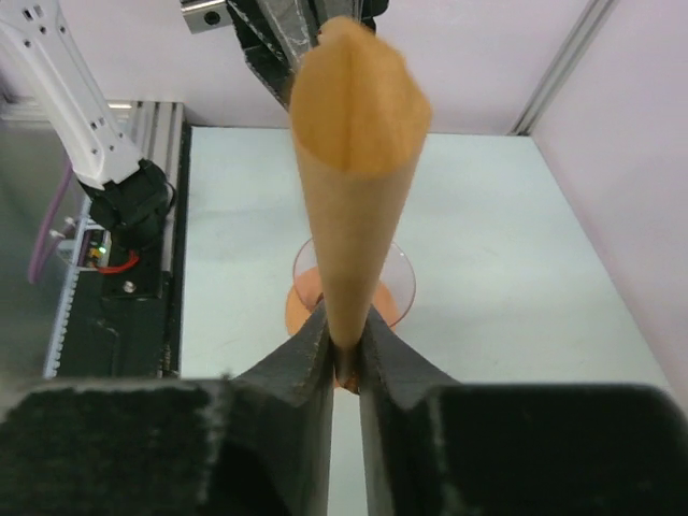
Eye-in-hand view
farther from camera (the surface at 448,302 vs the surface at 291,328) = surface at 448,302
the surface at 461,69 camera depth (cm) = 82
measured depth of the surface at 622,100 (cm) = 70
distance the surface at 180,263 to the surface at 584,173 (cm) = 74
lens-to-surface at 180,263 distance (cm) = 61
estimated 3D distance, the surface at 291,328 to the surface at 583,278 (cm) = 55
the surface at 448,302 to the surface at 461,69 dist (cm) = 48
